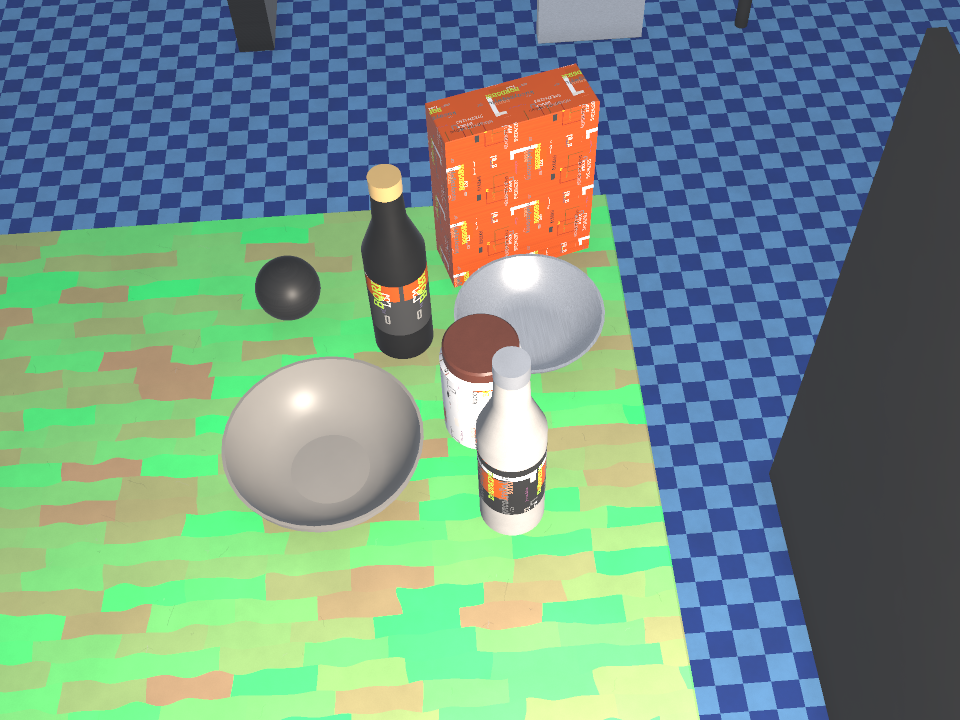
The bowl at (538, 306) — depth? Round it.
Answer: 121 cm.
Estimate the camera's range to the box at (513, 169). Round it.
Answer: 112 cm.
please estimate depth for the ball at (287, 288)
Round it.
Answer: 116 cm.
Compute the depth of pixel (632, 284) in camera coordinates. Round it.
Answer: 211 cm.
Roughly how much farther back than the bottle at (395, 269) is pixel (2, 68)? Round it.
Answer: 143 cm.
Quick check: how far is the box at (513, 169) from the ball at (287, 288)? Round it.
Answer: 25 cm.
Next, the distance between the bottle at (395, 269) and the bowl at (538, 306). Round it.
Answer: 20 cm.
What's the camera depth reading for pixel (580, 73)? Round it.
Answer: 111 cm.
